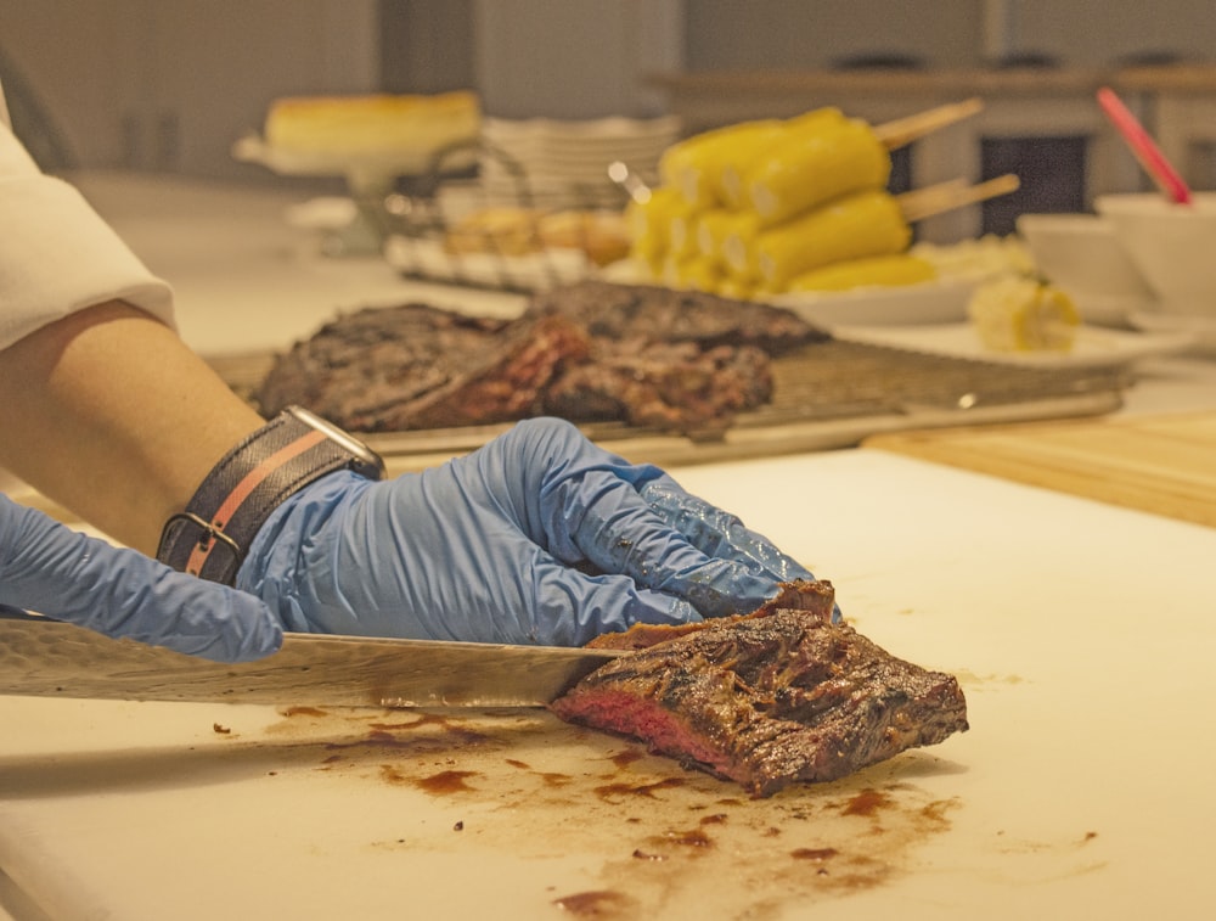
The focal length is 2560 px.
### How far is the wristwatch at x=257, y=489 from where the picture was taken?
A: 33 inches
B: 53 inches
A

### Work out whether the blue nitrile glove at x=510, y=550 or the spot at x=866, y=427 is the more distant one.
A: the spot at x=866, y=427
B: the blue nitrile glove at x=510, y=550
A

### Work out how far the spot at x=866, y=776 is from the camera's viewpoint.
A: 17 inches
B: 50 inches
C: 29 inches
D: 10 inches
C

### Please compute the straight-line distance between the wristwatch at x=257, y=489 and the spot at x=866, y=427.
A: 8 inches
B: 13 inches
B

### Taking depth into account, what's the distance between the spot at x=822, y=737 and the blue nitrile glove at x=510, y=550?
A: 5 inches
B: 8 inches
A

### Find the distance between the spot at x=822, y=737 and the camera.
A: 8 inches
B: 4 inches
C: 15 inches
D: 29 inches
D

### I need the actual distance from the spot at x=866, y=776 to the spot at x=423, y=776, not the on-screen one.
A: 3 inches
B: 5 inches
C: 10 inches
B

